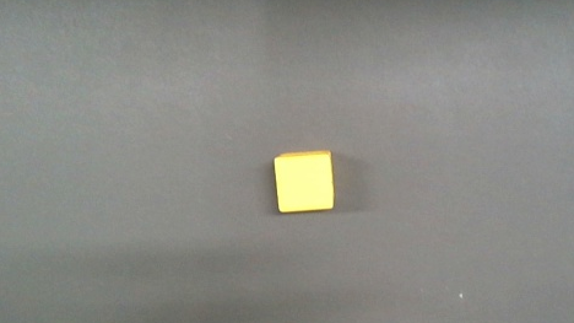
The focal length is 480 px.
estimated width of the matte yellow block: 52 millimeters.
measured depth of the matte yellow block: 425 millimeters.
